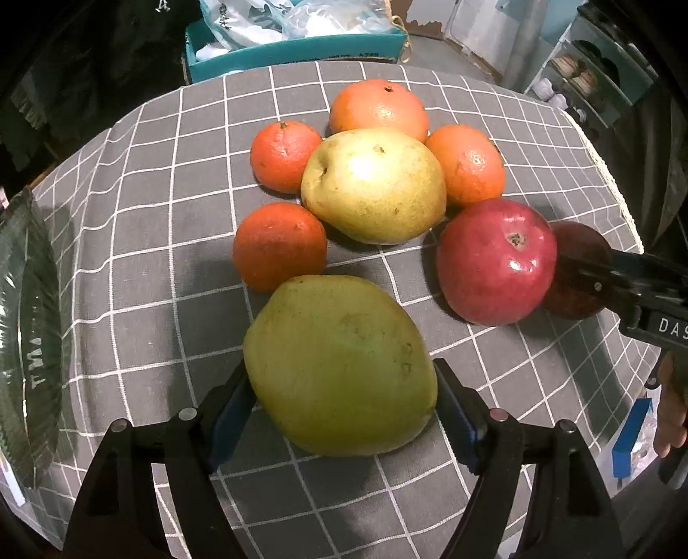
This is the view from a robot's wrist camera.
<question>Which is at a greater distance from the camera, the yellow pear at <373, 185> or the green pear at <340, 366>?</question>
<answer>the yellow pear</answer>
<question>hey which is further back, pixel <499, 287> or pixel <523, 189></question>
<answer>pixel <523, 189></answer>
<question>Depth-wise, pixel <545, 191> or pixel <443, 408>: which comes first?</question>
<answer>pixel <443, 408></answer>
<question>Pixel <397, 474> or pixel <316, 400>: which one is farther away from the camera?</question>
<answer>pixel <397, 474></answer>
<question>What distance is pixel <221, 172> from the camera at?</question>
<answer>149 mm</answer>
